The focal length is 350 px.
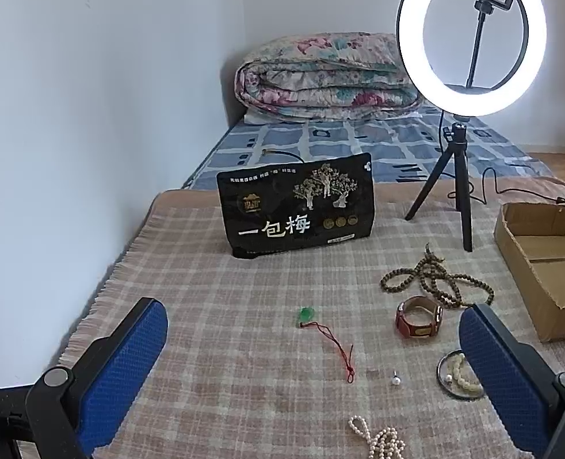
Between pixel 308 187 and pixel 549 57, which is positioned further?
pixel 549 57

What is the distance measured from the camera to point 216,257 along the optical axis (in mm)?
572

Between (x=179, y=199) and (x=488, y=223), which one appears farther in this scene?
(x=179, y=199)

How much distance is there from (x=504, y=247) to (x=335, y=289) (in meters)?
0.274

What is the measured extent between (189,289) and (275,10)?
1.524 meters

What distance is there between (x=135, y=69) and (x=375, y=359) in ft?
2.173

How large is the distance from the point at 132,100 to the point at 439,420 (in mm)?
712

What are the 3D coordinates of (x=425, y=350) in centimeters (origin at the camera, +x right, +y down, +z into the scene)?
(16.3, 14.4, 37.3)

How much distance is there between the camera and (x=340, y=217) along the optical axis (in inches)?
22.05

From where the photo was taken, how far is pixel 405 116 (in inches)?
50.90

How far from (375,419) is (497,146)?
3.277 feet

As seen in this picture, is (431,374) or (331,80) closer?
(431,374)

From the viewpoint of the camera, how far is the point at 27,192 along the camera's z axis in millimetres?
368

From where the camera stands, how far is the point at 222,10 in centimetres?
115.8

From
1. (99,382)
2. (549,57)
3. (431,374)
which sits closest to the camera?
(99,382)

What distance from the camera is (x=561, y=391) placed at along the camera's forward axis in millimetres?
56

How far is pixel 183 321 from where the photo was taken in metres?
0.449

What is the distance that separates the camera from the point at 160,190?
0.776 metres

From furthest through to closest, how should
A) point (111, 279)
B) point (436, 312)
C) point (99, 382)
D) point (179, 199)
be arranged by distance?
point (179, 199) → point (111, 279) → point (436, 312) → point (99, 382)

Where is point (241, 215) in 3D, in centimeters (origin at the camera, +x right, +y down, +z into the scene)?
(-6.2, -2.1, 53.7)

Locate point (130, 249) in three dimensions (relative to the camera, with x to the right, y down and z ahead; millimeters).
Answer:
(-274, 39, 601)

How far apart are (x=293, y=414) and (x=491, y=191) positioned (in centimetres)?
63.1

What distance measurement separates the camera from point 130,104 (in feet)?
2.036
